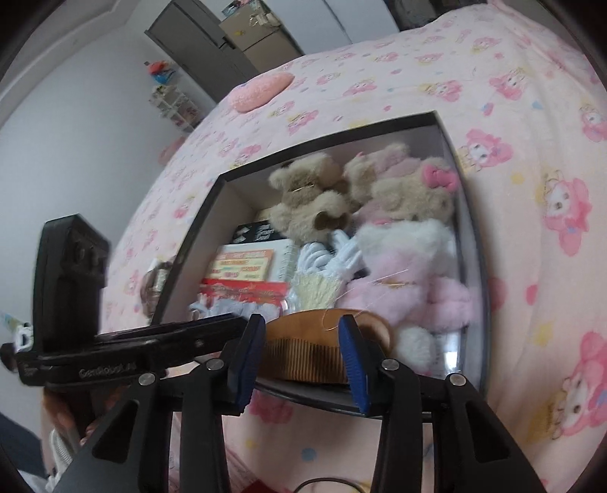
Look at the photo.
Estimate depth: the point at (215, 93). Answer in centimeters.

229.4 centimeters

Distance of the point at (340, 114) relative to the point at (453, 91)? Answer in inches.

9.2 inches

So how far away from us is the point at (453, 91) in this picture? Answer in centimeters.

26.8 centimeters

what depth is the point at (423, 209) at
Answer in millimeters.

159 millimeters

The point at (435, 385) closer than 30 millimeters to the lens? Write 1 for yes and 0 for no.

0

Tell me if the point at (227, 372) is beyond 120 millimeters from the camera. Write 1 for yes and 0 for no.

0

